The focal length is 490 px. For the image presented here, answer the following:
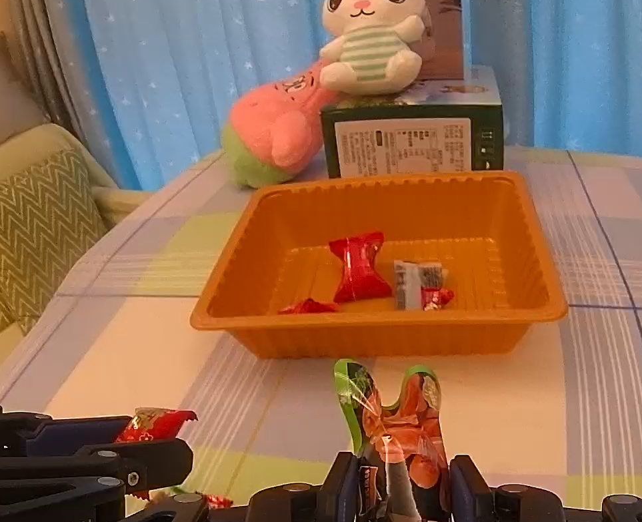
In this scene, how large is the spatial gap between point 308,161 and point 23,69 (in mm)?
1321

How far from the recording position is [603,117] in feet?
2.443

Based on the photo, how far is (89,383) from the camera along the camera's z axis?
427 mm

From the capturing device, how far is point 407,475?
121mm

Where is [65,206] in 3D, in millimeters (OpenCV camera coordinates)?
(-699, -172, 1237)

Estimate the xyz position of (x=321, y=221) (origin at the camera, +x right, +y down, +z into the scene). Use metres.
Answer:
(0.000, -0.041, 0.520)

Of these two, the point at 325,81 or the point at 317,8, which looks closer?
the point at 325,81

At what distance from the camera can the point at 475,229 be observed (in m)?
0.489

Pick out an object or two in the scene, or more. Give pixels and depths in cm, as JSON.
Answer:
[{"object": "long sausage pack", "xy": [402, 473], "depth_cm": 12.1}, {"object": "red packet", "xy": [155, 423], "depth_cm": 19.3}]

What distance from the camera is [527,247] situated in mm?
388

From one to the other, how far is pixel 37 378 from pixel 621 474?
526 mm

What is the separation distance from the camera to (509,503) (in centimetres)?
8.6

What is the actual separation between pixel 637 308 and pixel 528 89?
0.468 metres

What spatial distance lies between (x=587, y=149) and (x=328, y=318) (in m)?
0.684

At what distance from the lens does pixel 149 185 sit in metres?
1.495

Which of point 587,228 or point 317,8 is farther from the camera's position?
point 317,8

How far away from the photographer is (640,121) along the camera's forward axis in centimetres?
68.2

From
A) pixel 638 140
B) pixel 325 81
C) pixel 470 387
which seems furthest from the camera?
pixel 638 140
